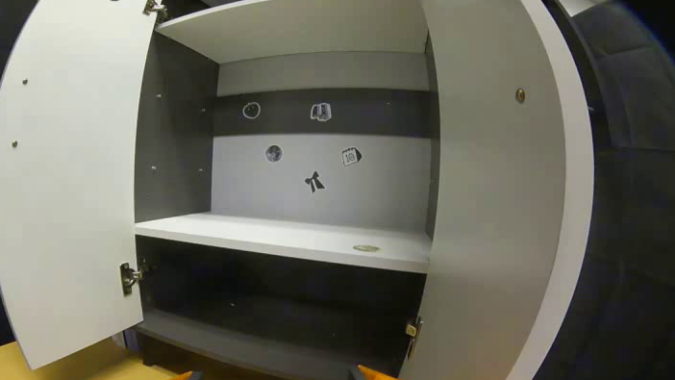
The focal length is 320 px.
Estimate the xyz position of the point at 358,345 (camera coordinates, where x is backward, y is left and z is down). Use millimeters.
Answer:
(-509, -52, 324)

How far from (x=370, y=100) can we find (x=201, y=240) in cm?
45.1

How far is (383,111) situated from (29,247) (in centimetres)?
66.1

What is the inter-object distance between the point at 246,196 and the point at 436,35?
535mm

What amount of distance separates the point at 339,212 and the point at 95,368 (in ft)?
2.106

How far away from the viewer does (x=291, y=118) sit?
25.50 inches

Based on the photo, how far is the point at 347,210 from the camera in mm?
633

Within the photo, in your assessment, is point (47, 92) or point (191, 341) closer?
point (47, 92)

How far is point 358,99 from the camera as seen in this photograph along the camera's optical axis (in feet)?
2.045

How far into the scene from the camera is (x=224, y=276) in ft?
2.302

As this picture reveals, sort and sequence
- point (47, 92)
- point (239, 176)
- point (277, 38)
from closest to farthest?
point (47, 92)
point (277, 38)
point (239, 176)

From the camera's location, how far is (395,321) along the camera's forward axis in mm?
619

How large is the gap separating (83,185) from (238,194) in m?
0.368

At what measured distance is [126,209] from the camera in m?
0.417

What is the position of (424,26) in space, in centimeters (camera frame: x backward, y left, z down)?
(-48.1, -17.7, -34.5)

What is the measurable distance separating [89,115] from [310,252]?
397 millimetres

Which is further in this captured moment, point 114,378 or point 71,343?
point 114,378

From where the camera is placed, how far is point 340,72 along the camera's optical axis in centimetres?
62.9

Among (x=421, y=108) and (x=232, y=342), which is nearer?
(x=232, y=342)

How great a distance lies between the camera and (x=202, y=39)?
0.538 metres

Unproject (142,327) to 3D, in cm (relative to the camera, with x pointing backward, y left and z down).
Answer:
(-43.0, 35.3, 28.2)

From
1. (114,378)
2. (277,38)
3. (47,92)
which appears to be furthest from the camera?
(277,38)

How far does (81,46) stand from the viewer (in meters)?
0.290
